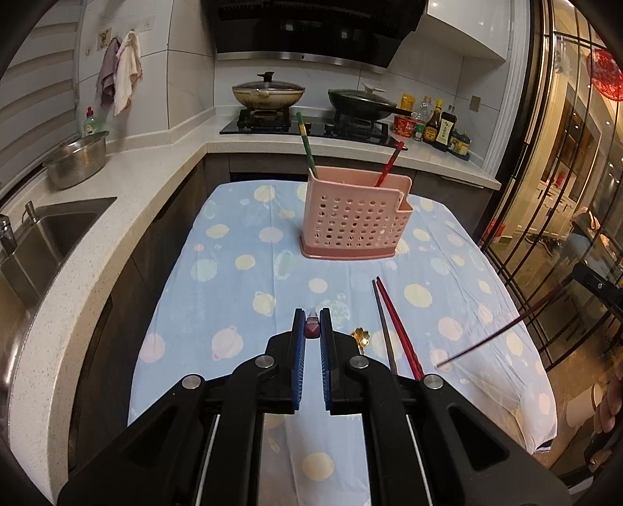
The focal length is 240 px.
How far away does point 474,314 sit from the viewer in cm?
35.9

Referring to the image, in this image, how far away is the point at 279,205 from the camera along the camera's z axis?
528 mm

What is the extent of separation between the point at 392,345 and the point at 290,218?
0.32 meters

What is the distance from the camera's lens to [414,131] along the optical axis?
3.667 feet

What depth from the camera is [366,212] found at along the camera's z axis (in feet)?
1.20

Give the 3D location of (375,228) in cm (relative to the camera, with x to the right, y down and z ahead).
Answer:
(10.8, -4.0, 39.3)

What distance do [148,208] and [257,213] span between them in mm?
235

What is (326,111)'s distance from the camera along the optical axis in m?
1.17

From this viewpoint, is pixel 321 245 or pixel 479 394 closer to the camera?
pixel 479 394

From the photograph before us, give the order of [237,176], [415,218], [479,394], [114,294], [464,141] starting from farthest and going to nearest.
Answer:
[464,141], [237,176], [415,218], [114,294], [479,394]

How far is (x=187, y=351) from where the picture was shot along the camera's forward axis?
0.851ft

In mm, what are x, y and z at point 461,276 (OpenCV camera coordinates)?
(317, 50, 435)

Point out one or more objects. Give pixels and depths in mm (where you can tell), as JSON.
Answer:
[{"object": "sink", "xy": [42, 241]}, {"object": "steel bowl", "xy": [76, 159]}, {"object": "gold spoon", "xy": [359, 336]}, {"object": "dark red chopstick", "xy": [312, 329]}, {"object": "blue planet-print cloth", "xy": [241, 280], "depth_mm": 359}, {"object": "pink perforated holder", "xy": [354, 222], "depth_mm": 377}]

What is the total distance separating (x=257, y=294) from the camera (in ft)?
1.13

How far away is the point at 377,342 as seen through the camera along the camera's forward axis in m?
0.31

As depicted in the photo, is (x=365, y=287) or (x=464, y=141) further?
(x=464, y=141)

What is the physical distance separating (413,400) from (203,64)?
128.4 cm

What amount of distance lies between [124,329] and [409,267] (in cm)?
54.5
